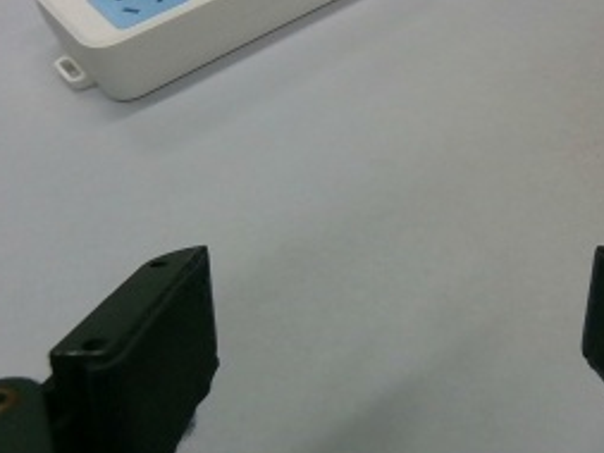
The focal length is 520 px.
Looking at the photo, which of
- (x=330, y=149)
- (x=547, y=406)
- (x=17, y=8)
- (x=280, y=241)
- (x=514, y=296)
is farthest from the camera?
(x=17, y=8)

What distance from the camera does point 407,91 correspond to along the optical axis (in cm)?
22.9

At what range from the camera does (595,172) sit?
0.19 meters

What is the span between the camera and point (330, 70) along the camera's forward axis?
9.53 inches

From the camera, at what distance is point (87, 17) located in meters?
0.23

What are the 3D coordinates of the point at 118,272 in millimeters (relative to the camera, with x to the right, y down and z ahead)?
(-62, 16, 186)

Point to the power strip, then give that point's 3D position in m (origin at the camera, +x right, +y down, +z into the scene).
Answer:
[201,15], at (-0.042, -0.090, 0.229)

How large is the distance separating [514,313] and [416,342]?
34 mm

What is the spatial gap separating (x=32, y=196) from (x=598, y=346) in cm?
20.2

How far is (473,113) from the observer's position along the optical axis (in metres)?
0.22

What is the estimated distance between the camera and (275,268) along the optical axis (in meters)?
0.18

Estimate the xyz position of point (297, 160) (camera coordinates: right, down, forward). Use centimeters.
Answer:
(-0.1, -2.6, 21.0)

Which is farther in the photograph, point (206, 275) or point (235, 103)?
point (235, 103)

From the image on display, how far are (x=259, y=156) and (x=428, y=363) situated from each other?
0.351ft

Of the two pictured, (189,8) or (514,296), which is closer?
(514,296)

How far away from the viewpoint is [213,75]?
0.806 feet

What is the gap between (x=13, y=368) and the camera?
168mm
